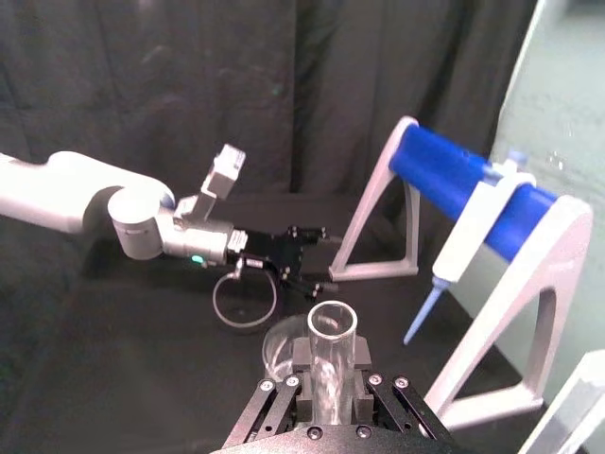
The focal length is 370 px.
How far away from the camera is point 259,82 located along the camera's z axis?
0.803 meters

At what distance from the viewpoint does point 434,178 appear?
1.505 ft

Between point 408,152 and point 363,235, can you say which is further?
point 363,235

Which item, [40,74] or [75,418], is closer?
[75,418]

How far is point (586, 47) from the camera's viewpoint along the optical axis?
694mm

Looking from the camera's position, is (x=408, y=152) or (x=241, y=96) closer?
(x=408, y=152)

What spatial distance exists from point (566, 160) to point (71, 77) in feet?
3.348

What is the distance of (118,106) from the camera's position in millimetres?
793

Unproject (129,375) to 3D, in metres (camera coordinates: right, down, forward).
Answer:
(-0.206, 0.175, 0.440)

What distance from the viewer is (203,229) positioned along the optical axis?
47.2cm

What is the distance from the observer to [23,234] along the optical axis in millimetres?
914

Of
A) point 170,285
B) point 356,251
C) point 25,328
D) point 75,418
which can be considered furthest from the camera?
point 25,328

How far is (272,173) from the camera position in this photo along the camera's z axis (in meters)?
0.922

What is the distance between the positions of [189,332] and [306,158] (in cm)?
54.7

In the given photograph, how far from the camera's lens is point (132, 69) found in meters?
0.761

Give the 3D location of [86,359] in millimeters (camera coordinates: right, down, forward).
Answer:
(-264, 162, 452)

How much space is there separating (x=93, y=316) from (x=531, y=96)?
0.949m

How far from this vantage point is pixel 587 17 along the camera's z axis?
692 mm

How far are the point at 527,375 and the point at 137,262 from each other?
596 millimetres

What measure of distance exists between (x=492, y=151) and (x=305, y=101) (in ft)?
1.632

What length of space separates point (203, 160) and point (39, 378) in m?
0.567

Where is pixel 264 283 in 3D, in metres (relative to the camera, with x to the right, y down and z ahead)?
(-0.062, 0.091, 0.614)

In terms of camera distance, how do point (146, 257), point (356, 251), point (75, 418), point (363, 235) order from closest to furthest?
point (75, 418), point (146, 257), point (356, 251), point (363, 235)
